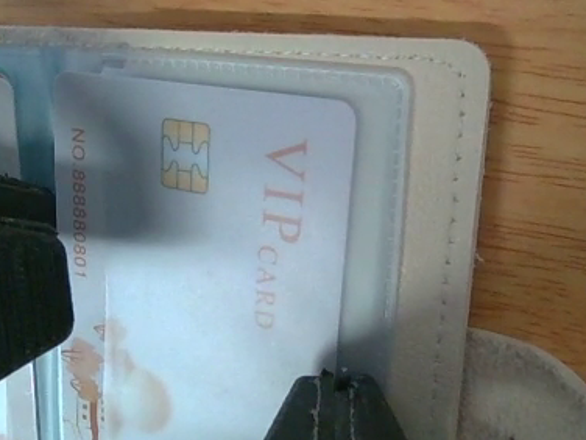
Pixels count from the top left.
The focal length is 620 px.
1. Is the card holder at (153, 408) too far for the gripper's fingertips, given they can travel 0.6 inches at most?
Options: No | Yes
Yes
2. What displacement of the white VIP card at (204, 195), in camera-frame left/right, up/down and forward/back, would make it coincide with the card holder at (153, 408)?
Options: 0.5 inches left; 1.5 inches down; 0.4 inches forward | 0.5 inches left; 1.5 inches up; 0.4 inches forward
0.5 inches left; 1.5 inches down; 0.4 inches forward
